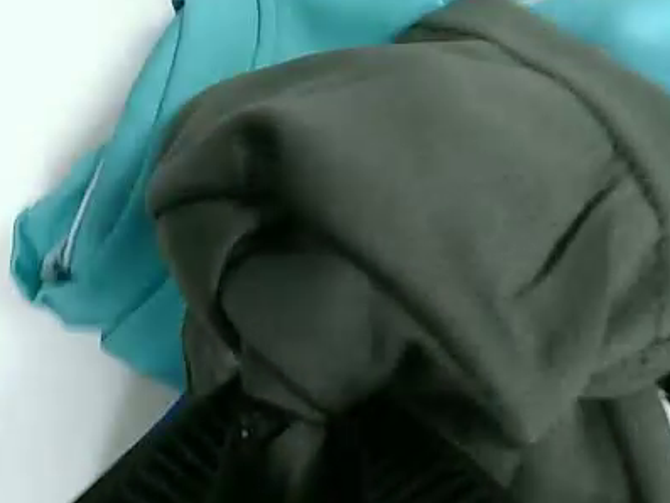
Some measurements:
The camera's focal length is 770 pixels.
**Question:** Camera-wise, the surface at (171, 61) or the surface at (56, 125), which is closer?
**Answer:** The surface at (171, 61)

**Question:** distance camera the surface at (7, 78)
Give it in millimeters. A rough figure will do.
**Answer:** 261 millimeters

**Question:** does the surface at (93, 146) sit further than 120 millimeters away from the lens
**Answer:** Yes

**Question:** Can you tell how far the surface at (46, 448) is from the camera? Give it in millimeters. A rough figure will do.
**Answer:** 240 millimeters

